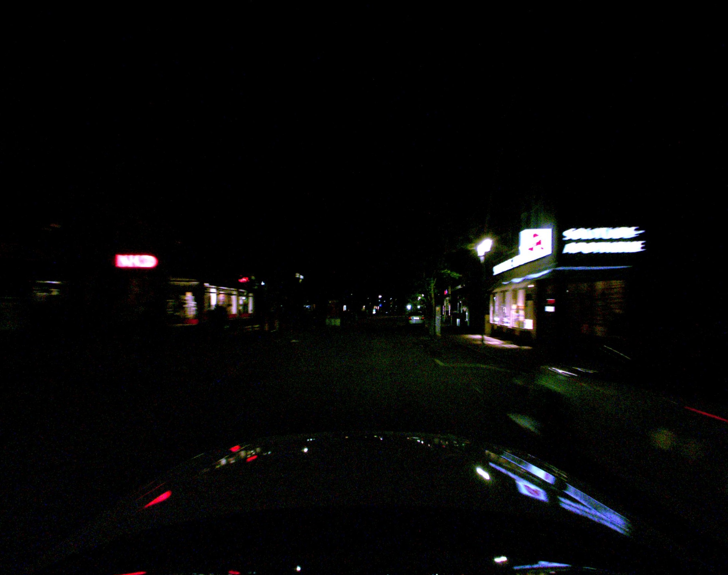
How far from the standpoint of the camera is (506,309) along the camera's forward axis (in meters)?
17.2

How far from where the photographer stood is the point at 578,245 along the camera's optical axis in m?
11.5

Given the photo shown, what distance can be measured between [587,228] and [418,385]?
9.18 meters

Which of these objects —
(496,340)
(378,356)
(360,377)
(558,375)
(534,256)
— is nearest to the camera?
(558,375)

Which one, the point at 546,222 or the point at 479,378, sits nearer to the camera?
the point at 479,378

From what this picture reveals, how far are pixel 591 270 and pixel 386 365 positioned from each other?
314 inches

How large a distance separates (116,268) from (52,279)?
3922mm

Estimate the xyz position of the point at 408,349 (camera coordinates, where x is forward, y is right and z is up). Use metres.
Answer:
(12.77, 1.77, -2.42)

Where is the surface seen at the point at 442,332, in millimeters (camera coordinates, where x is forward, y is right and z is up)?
(21700, 5198, -3010)

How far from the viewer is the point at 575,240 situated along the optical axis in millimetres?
11624

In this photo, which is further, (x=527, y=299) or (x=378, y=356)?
(x=527, y=299)

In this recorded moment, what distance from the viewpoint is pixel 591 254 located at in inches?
455

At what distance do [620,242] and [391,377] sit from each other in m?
9.63

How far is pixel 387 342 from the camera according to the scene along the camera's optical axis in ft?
50.5

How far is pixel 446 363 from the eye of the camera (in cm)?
932

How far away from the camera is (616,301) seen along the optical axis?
46.7 feet

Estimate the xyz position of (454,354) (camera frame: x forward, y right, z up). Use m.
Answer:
(11.32, 3.16, -2.33)

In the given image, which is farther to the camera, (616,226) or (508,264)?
(508,264)

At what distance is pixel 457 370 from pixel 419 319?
2149cm

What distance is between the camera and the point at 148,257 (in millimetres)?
16966

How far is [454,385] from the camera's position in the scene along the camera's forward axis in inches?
257

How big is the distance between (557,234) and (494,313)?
761 cm

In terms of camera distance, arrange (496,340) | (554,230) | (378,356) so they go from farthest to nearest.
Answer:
(496,340)
(554,230)
(378,356)
